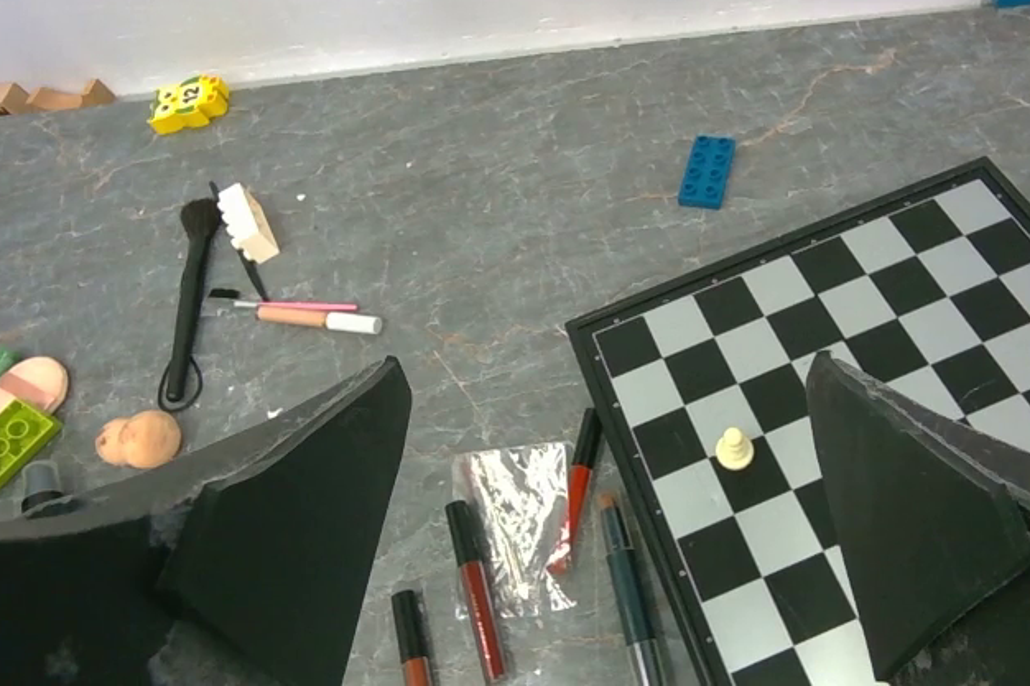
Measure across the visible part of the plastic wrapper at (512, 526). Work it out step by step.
True size ≈ 9.3 cm
Endpoints: (509, 449), (516, 615)
Apparent size = √((516 − 509)² + (615 − 449)²) = 166 px
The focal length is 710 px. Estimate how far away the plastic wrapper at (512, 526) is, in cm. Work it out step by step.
Depth = focal length × true size ÷ apparent size = 710 × 9.3 ÷ 166 = 39.8 cm
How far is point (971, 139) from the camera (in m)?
0.527
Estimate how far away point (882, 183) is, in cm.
51.9
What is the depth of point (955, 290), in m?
0.443
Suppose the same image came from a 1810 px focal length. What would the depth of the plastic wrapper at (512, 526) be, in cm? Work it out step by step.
Depth = focal length × true size ÷ apparent size = 1810 × 9.3 ÷ 166 = 101.4 cm
